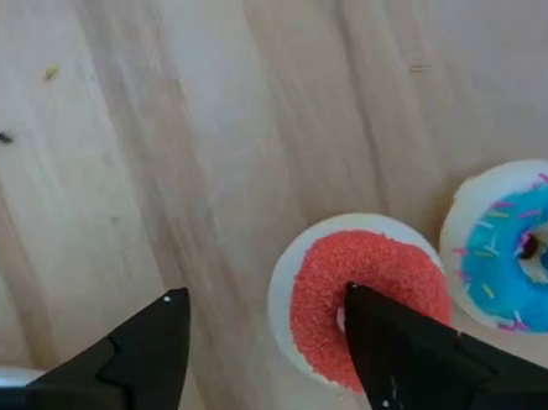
> In Hebrew reading order, which of the small red donut at x=321, y=284 or the small blue sprinkled donut at x=532, y=242 would be read last?
The small red donut.
> After mirroring the image left-to-right, would the small red donut at x=321, y=284 sit to the right or left of the small blue sprinkled donut at x=532, y=242?
Right.
